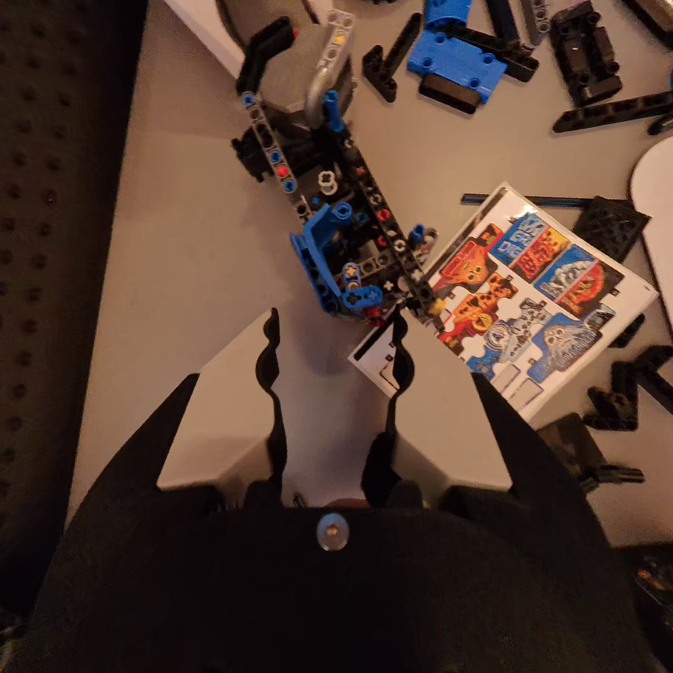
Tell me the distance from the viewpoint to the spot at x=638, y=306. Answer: 0.158 m.
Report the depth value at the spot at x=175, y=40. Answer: 0.201 m.
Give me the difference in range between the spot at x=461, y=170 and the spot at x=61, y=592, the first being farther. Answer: 0.135 m.
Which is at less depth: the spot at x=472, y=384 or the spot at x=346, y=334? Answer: The spot at x=472, y=384.
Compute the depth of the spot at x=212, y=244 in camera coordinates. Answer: 0.196 m.
